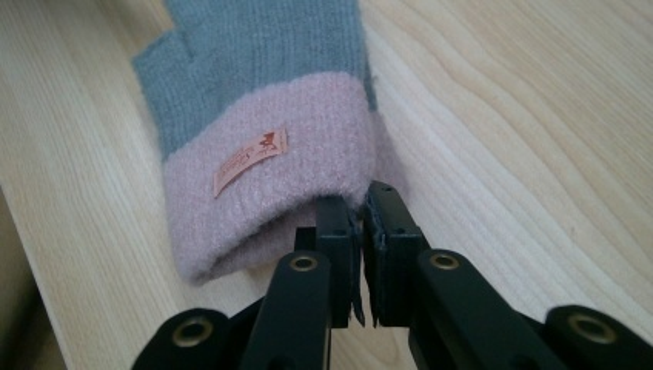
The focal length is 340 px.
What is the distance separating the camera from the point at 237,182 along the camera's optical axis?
109mm

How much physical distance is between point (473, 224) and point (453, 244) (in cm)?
1.4

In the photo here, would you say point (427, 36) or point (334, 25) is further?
point (427, 36)

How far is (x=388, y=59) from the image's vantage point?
185 millimetres

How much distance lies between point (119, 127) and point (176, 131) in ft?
0.120

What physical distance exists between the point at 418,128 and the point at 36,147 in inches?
7.70

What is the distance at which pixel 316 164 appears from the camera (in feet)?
0.326

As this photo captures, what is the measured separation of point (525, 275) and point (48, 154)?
239mm

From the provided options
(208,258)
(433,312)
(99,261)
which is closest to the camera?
(433,312)

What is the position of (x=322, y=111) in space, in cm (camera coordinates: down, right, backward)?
(-2.5, -0.1, -11.4)

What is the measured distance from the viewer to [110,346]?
142mm

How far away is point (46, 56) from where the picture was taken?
18.5cm

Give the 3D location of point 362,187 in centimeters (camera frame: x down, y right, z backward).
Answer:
(0.0, 1.1, -10.0)

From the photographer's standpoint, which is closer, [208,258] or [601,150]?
[208,258]

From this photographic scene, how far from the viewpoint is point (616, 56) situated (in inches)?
7.32

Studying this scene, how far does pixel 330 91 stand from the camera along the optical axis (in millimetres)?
120

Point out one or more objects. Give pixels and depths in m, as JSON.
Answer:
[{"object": "pink cuff", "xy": [264, 154], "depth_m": 0.115}]

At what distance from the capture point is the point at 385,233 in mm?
79
